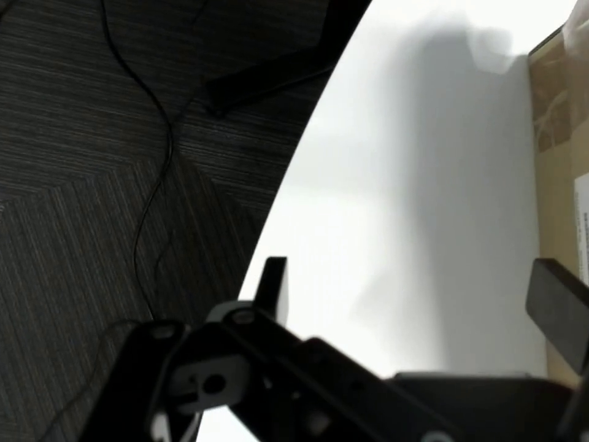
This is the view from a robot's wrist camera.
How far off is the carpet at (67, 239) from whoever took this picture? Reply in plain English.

I'd say 39.7in.

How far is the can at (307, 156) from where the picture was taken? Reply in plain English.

I can't see the can here.

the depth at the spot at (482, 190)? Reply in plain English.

Around 11.1in.

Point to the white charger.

I'd need a view that shows the white charger, and this one doesn't.

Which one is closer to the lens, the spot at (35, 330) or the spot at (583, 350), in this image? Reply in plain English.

The closer one is the spot at (583, 350).

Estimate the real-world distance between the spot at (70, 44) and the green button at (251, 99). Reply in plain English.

I'd need a view that shows the green button, and this one doesn't.

